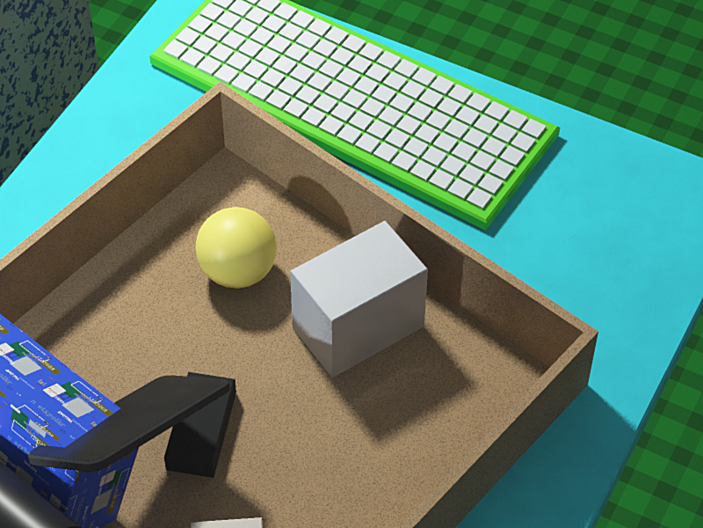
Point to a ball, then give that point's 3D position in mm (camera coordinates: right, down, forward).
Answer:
(235, 247), at (-93, -13, 1427)

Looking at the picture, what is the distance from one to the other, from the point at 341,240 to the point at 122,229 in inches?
7.35

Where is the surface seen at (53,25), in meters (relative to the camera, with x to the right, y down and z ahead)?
(-0.305, -0.243, 1.811)

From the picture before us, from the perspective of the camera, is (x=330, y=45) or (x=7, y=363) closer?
(x=7, y=363)

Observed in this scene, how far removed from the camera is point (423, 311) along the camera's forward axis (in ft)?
4.707

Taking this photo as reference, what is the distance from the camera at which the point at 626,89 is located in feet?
8.910

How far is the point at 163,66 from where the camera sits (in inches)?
63.87

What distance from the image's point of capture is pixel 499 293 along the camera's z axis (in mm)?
1410

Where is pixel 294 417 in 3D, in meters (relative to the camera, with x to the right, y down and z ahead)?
(-0.045, 0.121, 1.399)

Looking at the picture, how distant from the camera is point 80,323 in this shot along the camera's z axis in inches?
57.23

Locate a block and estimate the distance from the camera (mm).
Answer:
[200, 436], 1364 mm

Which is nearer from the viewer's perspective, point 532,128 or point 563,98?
point 532,128

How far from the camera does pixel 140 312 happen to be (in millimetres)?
1460

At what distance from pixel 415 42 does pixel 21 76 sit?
108.5 centimetres

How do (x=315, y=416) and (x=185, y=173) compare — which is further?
(x=185, y=173)

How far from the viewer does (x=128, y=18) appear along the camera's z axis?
2804 millimetres

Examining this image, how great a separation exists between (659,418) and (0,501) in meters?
1.303

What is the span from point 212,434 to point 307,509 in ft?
0.306

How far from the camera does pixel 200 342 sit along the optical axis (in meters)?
1.442
